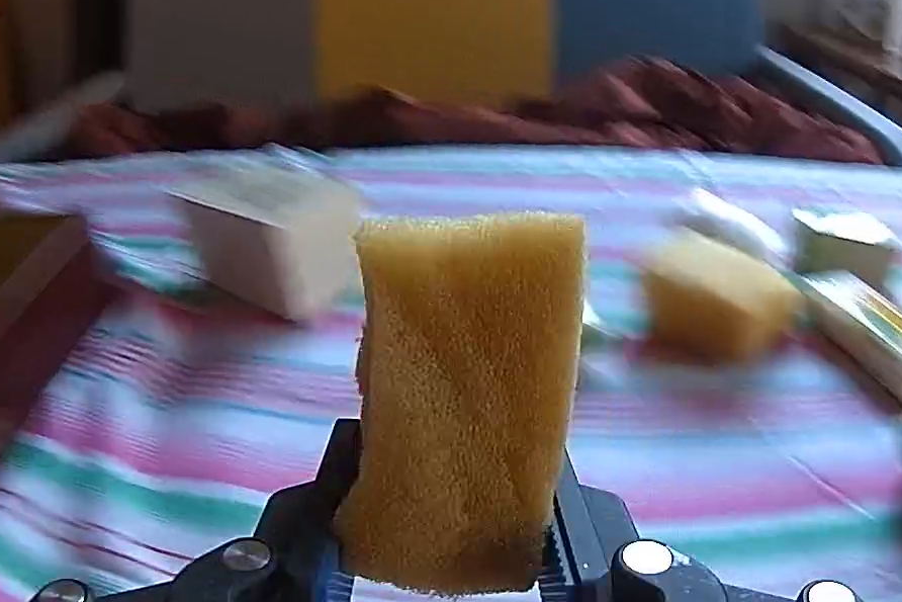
Q: How far should the jaws open to grab the sponge in centimetres? Format: JSON
A: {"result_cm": 3.3}
Q: As seen in the photo, which lies farther from the camera: the sponge or the white box? Format: JSON
A: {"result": "white box"}
Q: Length of the sponge (longest side) in centimetres? Format: JSON
A: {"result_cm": 5.9}
